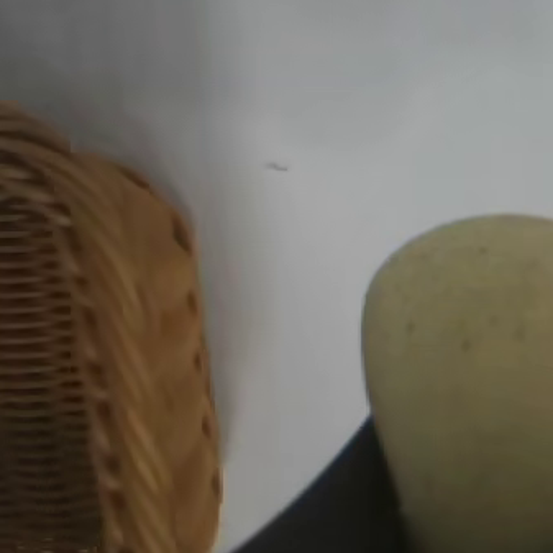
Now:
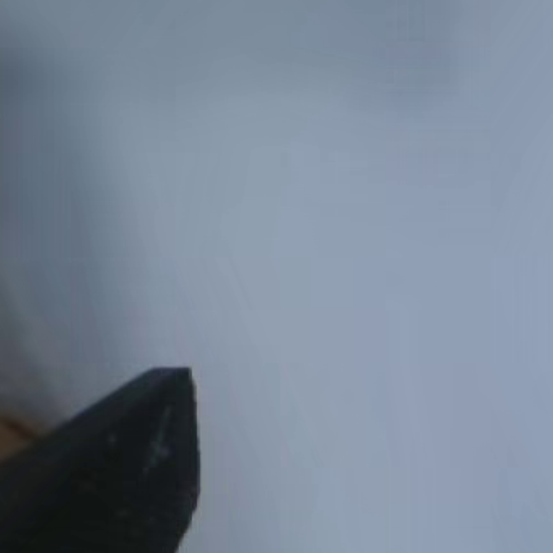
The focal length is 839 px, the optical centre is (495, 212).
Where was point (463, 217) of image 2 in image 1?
out of view
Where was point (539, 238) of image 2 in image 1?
out of view
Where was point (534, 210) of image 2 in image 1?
out of view
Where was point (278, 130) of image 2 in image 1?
out of view
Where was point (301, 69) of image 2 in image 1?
out of view
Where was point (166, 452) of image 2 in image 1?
on the gripper
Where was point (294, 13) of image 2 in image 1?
out of view
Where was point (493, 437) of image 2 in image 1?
out of view
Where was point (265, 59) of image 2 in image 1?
out of view
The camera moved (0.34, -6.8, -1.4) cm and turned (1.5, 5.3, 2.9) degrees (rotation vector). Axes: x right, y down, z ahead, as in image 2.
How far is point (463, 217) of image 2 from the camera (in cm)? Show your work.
Match in image 1: out of view, so can't triangulate
Estimated depth ≈ 27.3 cm
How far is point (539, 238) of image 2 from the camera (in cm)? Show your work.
Match in image 1: out of view, so can't triangulate
Estimated depth ≈ 27.4 cm
